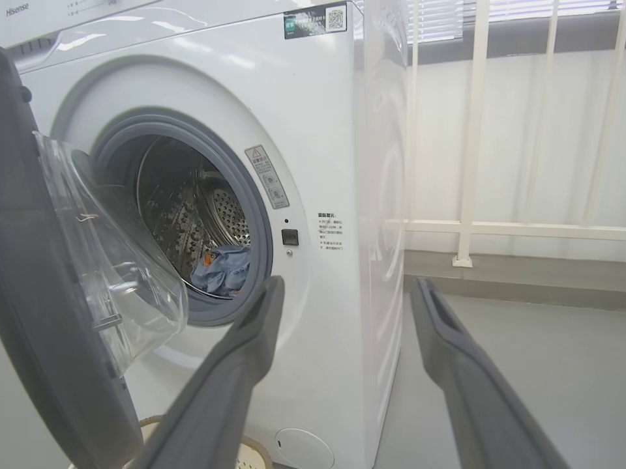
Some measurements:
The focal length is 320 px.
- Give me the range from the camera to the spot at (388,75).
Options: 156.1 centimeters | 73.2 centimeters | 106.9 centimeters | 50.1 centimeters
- 50.1 centimeters
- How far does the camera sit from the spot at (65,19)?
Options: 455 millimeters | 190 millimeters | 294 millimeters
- 455 millimeters
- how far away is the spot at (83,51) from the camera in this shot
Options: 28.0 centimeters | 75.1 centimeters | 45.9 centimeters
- 45.9 centimeters
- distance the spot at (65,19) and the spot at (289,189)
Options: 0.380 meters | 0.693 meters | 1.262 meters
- 0.380 meters
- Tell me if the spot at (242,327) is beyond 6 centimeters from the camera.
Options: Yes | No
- Yes
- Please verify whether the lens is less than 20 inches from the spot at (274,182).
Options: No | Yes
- Yes
